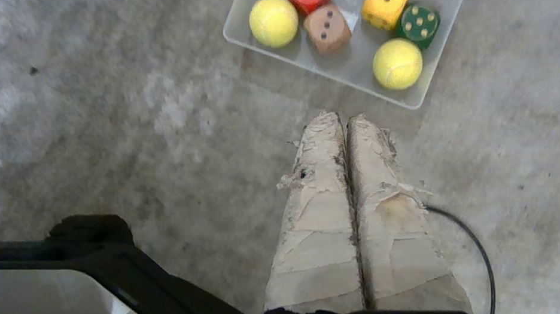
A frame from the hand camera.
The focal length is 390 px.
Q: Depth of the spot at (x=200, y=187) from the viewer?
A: 57.3 cm
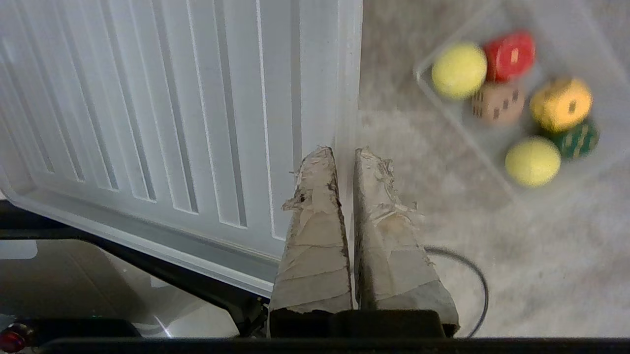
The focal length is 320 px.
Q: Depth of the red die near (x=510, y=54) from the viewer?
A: 37.1 cm
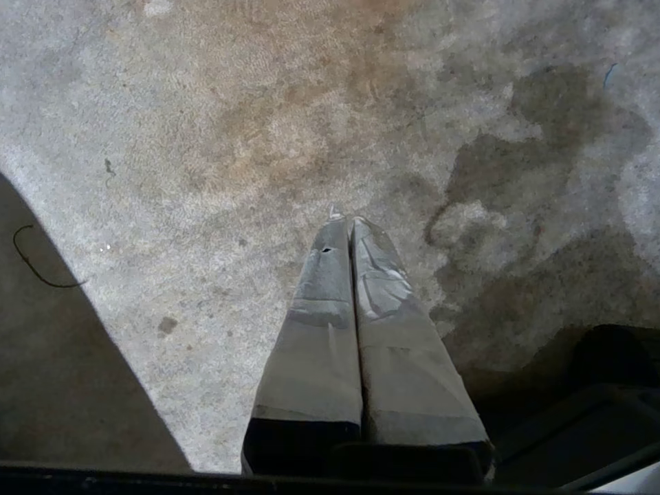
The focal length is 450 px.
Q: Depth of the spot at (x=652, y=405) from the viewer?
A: 33.0 cm
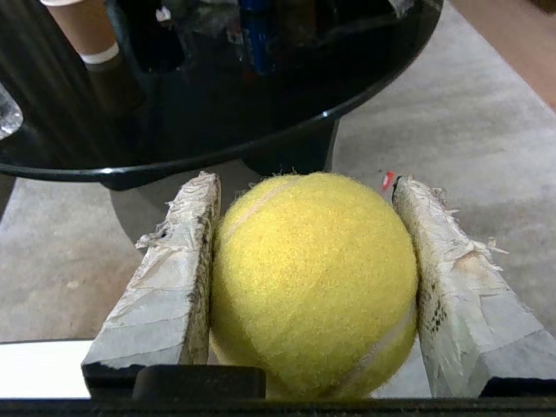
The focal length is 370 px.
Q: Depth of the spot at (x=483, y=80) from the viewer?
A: 112.2 cm
